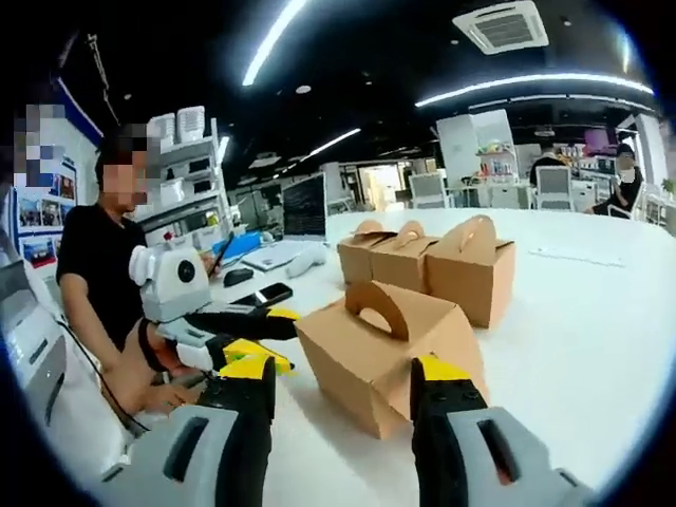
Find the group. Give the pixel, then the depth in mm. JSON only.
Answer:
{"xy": [428, 264], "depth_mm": 268}

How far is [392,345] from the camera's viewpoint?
12.7cm

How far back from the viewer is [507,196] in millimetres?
2342

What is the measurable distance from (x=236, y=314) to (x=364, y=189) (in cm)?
587.4

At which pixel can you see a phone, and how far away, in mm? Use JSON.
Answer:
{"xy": [265, 294], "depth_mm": 447}

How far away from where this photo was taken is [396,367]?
11.1cm

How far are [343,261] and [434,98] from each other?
4469 mm

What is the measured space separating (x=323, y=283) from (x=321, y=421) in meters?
0.328

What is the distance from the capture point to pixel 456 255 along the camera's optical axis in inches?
9.23

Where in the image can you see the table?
(570, 318)

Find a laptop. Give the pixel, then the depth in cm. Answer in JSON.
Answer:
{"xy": [303, 206], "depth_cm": 86.5}

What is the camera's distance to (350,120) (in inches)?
168.74

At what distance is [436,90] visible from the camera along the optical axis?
297.0 cm

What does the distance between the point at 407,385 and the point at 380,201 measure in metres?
5.901

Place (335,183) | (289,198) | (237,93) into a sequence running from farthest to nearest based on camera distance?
(335,183)
(237,93)
(289,198)

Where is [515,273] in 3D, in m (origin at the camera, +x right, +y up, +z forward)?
(0.308, -0.031, 0.305)

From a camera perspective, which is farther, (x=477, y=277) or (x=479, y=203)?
(x=479, y=203)

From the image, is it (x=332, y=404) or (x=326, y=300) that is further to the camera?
(x=326, y=300)

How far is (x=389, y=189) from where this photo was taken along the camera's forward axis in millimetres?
5689

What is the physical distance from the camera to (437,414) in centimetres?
5.5

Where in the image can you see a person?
[95, 264]

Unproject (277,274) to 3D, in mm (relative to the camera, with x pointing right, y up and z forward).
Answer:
(-181, -53, 602)
